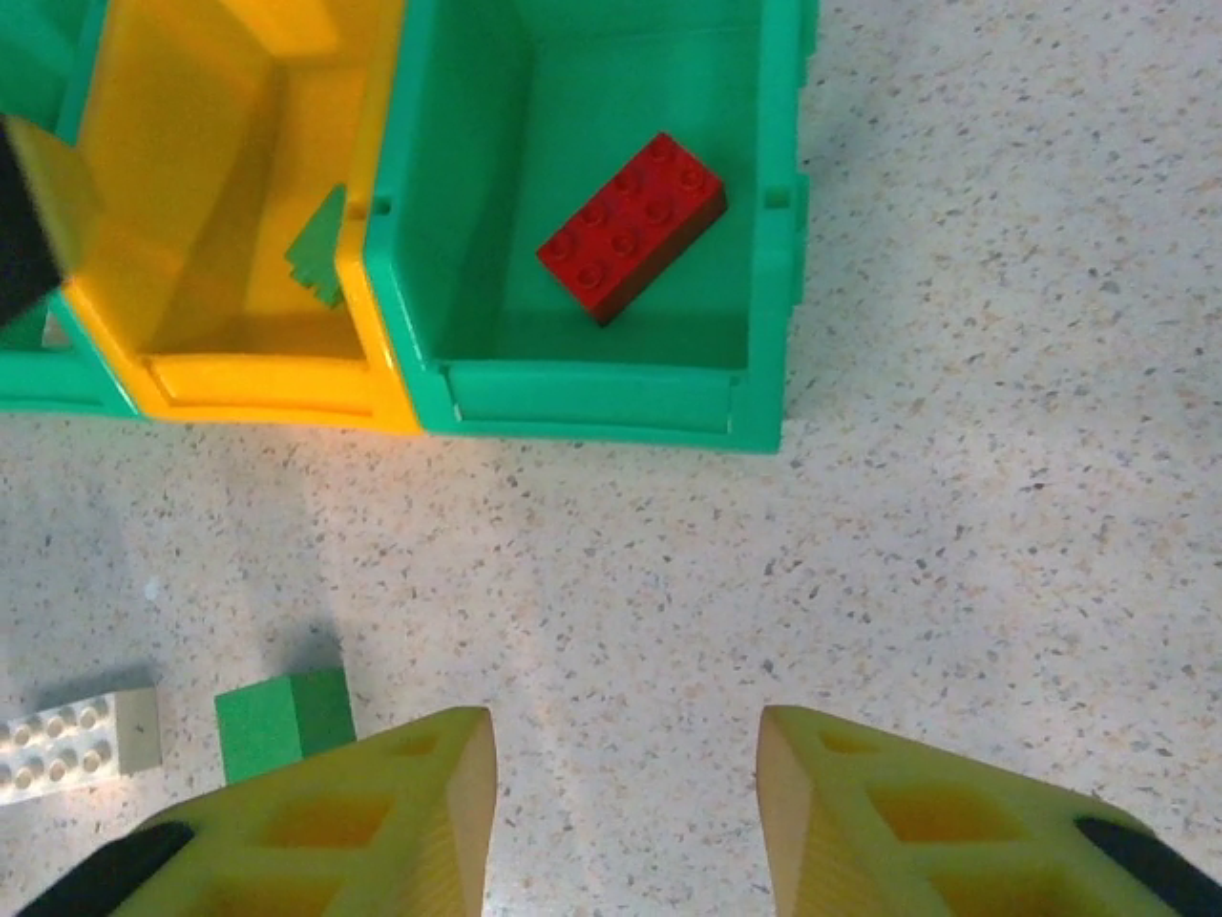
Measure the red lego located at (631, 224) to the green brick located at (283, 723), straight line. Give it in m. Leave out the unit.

0.208

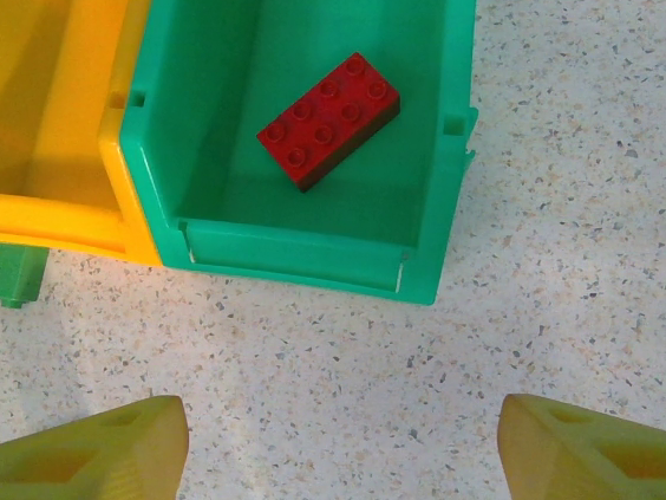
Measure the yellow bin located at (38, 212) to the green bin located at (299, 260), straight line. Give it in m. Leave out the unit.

0.118

